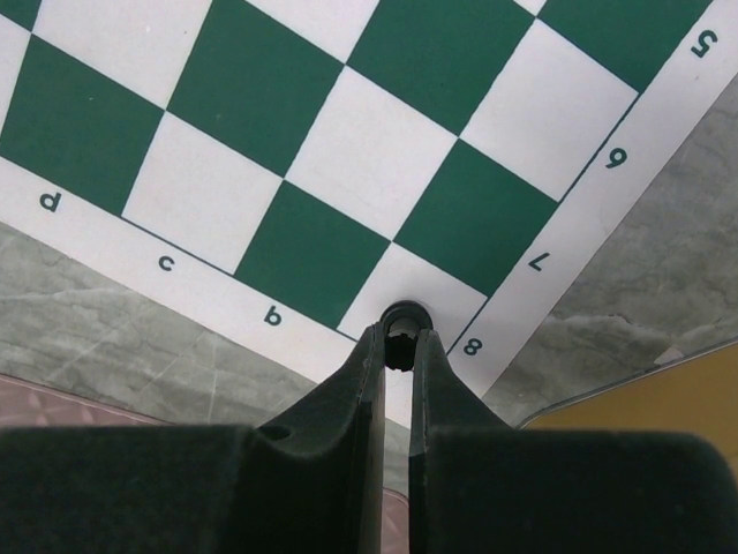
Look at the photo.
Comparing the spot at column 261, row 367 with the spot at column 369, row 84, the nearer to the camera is the spot at column 369, row 84.
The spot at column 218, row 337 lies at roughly 18cm from the camera.
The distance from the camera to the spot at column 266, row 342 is 17cm.
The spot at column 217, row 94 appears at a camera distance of 14cm.
